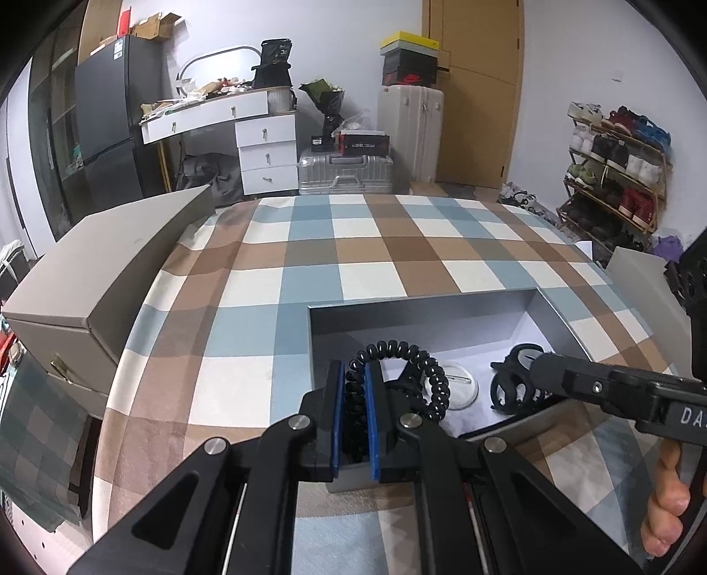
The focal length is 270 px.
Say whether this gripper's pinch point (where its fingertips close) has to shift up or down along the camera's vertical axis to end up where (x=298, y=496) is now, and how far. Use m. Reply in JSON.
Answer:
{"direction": "down", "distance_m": 0.082}

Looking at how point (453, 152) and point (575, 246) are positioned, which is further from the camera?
point (453, 152)

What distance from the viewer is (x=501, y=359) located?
20.9 cm

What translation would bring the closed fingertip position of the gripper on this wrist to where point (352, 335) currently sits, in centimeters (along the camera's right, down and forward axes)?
(-0.1, -1.2, 5.4)

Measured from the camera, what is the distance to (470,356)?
212mm

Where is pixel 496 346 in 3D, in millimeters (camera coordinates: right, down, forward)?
(127, 39, 218)

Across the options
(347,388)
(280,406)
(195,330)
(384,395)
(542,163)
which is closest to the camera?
(384,395)

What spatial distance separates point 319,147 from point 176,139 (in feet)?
4.000

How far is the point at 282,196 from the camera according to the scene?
1.512m

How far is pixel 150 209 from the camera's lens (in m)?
0.361

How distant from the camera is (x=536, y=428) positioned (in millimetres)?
129

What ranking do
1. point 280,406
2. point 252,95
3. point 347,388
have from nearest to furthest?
point 347,388 → point 280,406 → point 252,95

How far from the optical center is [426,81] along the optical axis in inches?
46.69

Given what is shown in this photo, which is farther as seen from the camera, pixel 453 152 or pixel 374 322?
pixel 453 152

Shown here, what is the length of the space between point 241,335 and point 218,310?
47mm

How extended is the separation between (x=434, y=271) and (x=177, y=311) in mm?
292

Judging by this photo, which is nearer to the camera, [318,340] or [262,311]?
[318,340]

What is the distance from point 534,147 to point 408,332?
2.285 m

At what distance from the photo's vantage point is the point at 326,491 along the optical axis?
13.5 cm

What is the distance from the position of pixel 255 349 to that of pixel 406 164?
150.2cm

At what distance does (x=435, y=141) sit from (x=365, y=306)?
1.556 meters

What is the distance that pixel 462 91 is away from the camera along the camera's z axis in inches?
57.90

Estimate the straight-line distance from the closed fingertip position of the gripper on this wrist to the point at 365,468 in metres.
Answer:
0.047

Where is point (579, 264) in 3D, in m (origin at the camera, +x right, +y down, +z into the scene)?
(0.399, -0.067, 0.356)

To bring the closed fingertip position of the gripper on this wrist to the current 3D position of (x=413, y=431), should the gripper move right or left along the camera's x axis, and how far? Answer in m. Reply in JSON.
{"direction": "right", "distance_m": 0.018}

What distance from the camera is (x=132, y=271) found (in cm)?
24.2

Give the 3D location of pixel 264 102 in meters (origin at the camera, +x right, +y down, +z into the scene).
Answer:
(-0.472, -1.057, 1.098)
